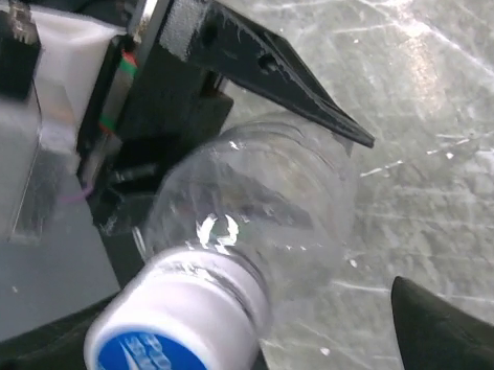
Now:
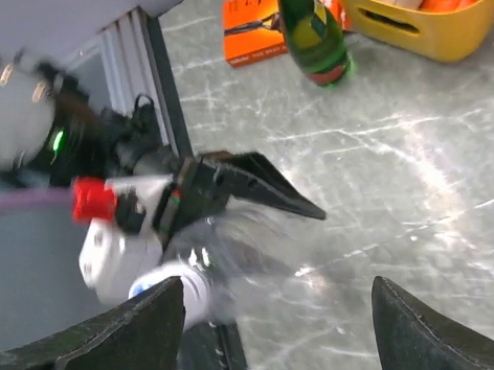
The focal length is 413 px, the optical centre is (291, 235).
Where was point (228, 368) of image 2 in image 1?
hidden
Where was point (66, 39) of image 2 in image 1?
out of view
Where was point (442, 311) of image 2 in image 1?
[475, 245]
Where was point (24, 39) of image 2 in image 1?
out of view
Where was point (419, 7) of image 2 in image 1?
out of view
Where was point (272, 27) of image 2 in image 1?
out of view
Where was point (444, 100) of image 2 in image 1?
out of view
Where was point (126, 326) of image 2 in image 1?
on the gripper
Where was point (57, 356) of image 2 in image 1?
on the gripper
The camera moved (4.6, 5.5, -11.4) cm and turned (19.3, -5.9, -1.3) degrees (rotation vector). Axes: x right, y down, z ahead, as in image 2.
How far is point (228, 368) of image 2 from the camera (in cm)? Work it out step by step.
In image 1: hidden, so can't triangulate
Estimated depth ≈ 55.3 cm
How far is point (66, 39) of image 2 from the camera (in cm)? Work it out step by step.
In image 1: out of view, so can't triangulate
Estimated depth ≈ 73.1 cm
